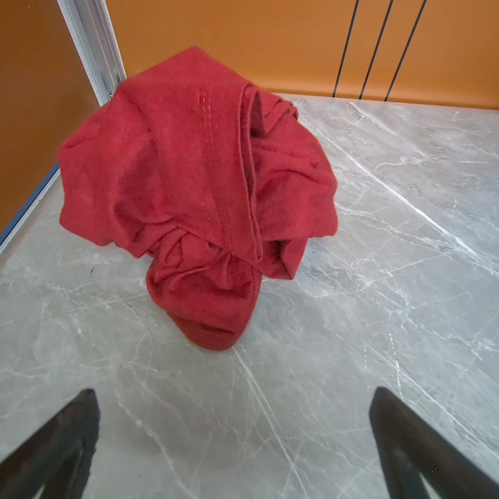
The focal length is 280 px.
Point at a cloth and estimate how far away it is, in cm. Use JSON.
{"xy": [191, 194], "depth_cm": 15.1}
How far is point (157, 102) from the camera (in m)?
0.14
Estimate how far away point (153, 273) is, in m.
0.21
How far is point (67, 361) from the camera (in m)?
0.19
